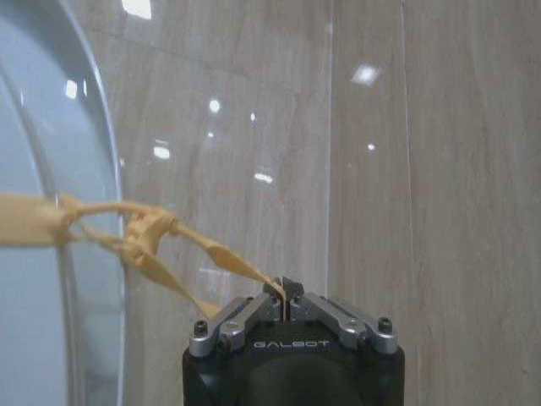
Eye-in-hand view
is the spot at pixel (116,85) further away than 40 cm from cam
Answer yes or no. yes
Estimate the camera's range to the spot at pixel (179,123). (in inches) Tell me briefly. The spot at pixel (179,123) sits 22.5 in from the camera.
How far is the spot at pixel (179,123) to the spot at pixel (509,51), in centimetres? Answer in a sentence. The segment joining the spot at pixel (179,123) and the spot at pixel (509,51) has a length of 52.8 cm.
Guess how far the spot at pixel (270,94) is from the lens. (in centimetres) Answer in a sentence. Seen from the camera, the spot at pixel (270,94) lies at a depth of 65.4 cm.
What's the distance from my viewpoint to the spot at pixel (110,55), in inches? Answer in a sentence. The spot at pixel (110,55) lies at roughly 21.8 in from the camera.
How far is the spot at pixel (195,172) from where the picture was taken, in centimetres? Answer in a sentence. The camera sees the spot at pixel (195,172) at a depth of 55.7 cm.
